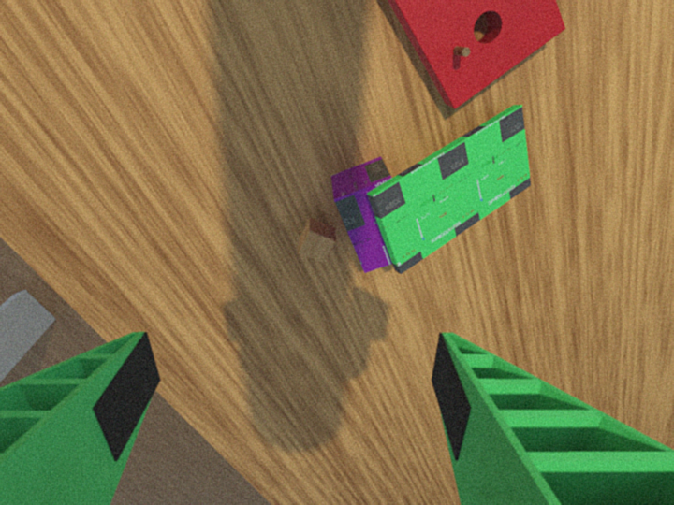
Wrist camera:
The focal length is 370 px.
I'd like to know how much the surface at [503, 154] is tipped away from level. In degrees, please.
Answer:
25
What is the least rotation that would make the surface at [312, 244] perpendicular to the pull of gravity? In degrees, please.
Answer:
0
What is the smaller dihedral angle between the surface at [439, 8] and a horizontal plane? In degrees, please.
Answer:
0
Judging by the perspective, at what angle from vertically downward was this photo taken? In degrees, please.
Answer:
31
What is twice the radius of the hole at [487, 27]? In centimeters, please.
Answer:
2.0
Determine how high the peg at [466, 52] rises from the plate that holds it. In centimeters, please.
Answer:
1.8
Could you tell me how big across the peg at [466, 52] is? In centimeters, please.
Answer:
0.6
